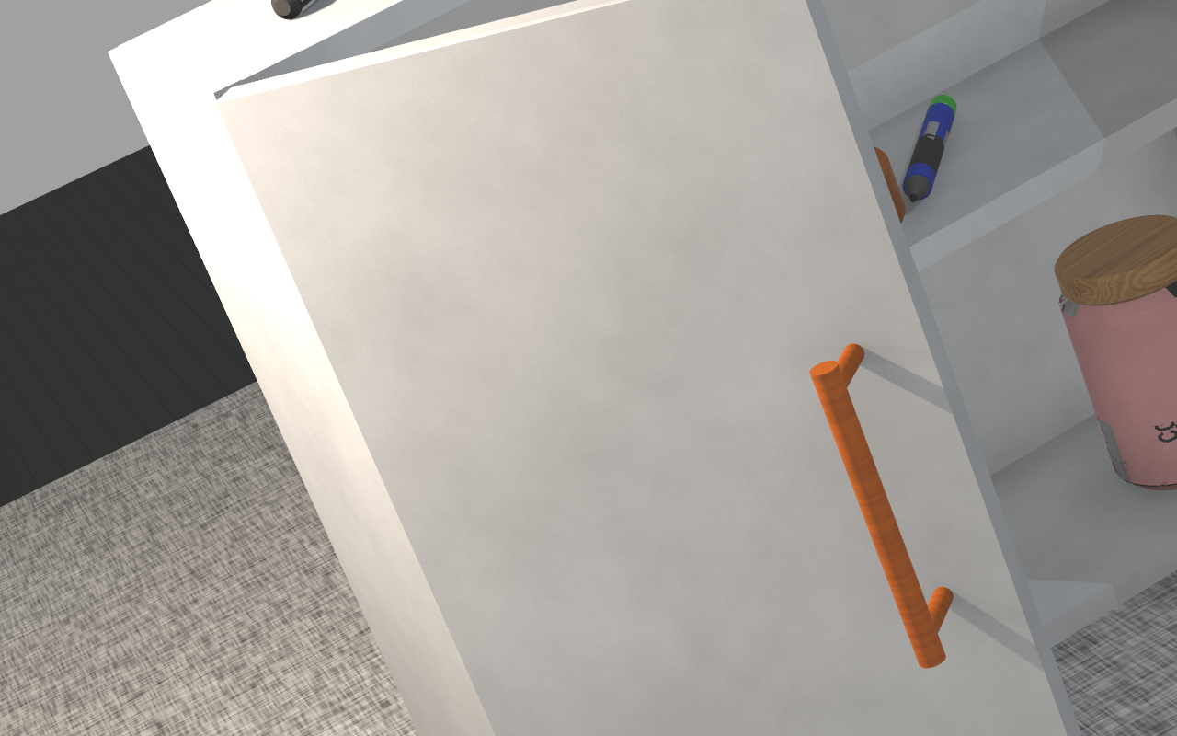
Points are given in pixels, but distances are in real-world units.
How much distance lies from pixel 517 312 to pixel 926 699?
22.3 centimetres

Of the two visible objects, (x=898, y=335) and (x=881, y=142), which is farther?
(x=881, y=142)

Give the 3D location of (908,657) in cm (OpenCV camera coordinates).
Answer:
(12.6, 11.4, 113.9)

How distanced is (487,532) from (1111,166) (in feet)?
1.584

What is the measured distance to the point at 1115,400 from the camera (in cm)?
141.2

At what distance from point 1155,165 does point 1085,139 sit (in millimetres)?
207

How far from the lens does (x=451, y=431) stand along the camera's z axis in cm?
116.3

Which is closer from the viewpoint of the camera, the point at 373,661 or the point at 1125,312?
the point at 1125,312

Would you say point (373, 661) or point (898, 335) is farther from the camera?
point (373, 661)

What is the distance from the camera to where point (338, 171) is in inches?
44.13

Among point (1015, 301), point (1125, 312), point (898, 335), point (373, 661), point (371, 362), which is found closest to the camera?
point (898, 335)

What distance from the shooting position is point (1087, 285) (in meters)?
1.389

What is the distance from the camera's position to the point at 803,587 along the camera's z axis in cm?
114.0

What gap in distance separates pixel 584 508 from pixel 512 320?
3.38 inches

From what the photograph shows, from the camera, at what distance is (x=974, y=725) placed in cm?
114.4

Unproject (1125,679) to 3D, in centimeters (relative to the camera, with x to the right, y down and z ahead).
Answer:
(24.4, 14.1, 131.4)

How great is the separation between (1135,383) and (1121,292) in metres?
0.048

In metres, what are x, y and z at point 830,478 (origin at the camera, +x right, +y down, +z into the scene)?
(0.093, 0.043, 1.111)

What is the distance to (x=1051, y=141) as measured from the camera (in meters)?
1.337

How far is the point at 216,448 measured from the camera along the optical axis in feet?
6.577

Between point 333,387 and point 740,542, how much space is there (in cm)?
18.7

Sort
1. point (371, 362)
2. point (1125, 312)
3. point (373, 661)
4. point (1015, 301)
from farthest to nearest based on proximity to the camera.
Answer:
point (373, 661), point (1015, 301), point (1125, 312), point (371, 362)

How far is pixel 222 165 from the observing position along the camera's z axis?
1.183 meters
